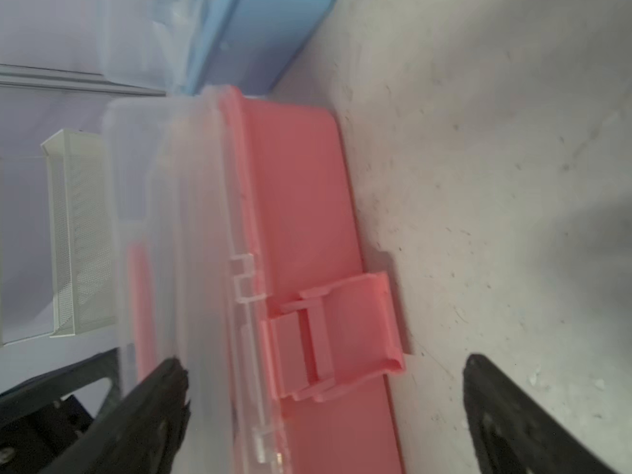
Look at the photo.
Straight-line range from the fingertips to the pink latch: 7 cm.
